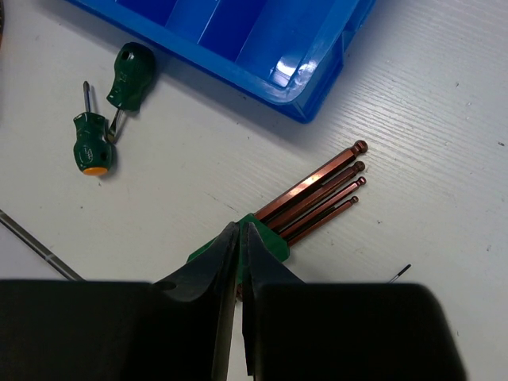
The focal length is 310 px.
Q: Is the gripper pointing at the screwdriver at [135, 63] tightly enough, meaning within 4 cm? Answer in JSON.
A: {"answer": false}
